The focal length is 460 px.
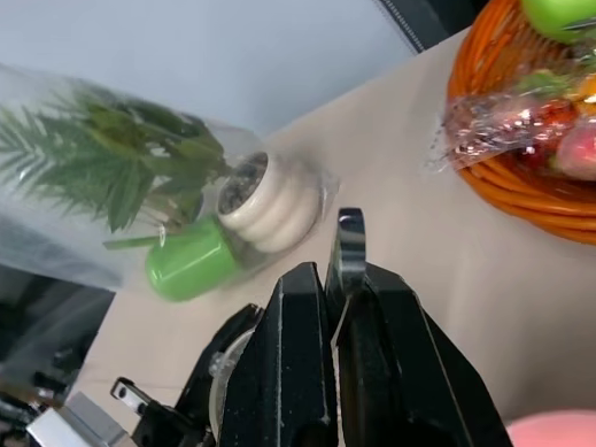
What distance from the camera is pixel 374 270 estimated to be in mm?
86

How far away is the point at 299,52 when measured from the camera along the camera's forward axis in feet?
2.341

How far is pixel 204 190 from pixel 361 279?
0.356m

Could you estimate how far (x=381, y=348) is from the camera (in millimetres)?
69

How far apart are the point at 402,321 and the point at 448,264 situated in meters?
0.264

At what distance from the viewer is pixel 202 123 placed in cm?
40.0

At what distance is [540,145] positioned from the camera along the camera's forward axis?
24.2 centimetres

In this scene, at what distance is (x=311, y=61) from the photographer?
720 millimetres

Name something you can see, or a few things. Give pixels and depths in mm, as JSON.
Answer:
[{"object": "spoon", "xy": [349, 246], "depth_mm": 73}]

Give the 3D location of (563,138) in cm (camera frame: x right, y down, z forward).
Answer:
(13.2, -4.2, 22.8)

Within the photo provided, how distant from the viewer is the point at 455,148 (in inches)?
10.58

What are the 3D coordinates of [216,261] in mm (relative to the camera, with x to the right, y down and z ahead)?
(-79, 37, 437)

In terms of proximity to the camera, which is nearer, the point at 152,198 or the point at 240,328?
the point at 240,328

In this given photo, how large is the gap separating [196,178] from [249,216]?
6.4 cm

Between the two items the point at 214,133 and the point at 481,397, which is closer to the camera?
the point at 481,397

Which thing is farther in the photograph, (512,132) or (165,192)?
(165,192)

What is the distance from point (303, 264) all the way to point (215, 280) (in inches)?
14.74

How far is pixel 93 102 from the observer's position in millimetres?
337
